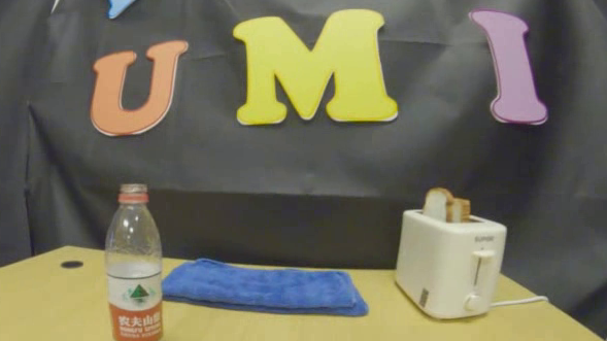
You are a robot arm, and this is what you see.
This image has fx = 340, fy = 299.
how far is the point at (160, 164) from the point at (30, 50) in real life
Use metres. about 0.78 m
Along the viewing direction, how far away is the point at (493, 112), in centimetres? about 63 cm
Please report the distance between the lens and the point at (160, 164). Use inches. about 31 in
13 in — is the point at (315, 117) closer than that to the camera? nope
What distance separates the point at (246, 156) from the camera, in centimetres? about 76 cm
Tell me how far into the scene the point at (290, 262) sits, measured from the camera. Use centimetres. about 73 cm
